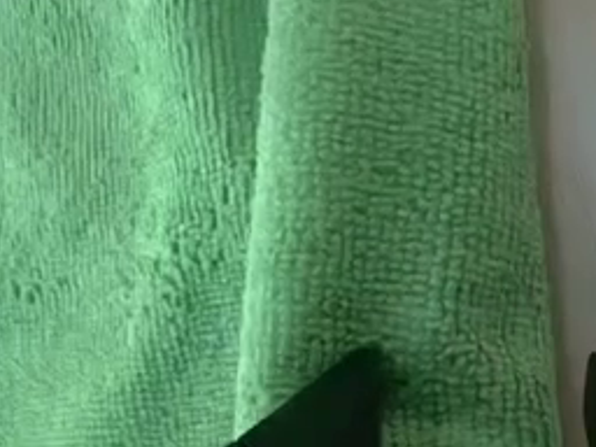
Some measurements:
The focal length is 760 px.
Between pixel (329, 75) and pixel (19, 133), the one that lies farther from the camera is pixel (19, 133).
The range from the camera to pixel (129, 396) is 15.8 cm.
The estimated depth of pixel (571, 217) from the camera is 13.4 cm.
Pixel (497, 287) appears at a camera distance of 11.3 cm.
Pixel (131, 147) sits 17.3 cm from the camera.
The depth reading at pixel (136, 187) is 17.0 cm.
